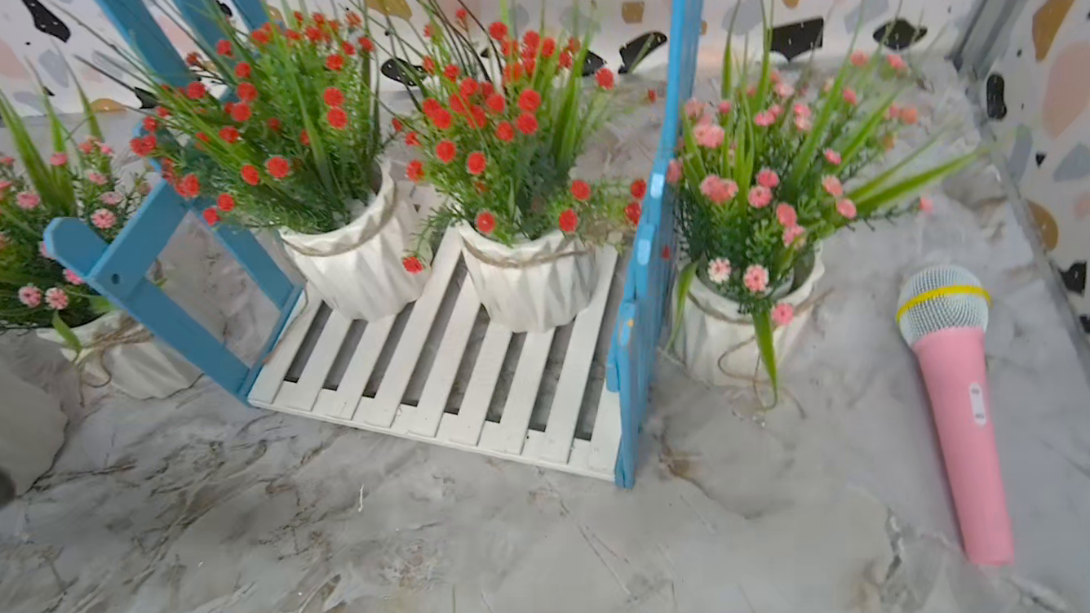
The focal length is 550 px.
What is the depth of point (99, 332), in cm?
35.9
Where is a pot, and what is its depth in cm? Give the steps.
Location: (348, 259)
Edges: (315, 287), (417, 217)
Apparent span = sqrt((417 - 315)^2 + (287 - 217)^2) = 124 px
Physical span: about 8.2 cm
Distance from the camera = focal length * physical span / apparent span = 550 * 8.2 / 124 = 36.4 cm
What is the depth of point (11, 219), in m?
0.317
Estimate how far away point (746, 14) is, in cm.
52.0
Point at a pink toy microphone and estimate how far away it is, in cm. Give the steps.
Location: (941, 317)
Edges: (938, 266), (966, 551)
Apparent span = sqrt((966 - 938)^2 + (551 - 266)^2) = 286 px
Physical span: about 16.3 cm
Distance from the camera = focal length * physical span / apparent span = 550 * 16.3 / 286 = 31.3 cm
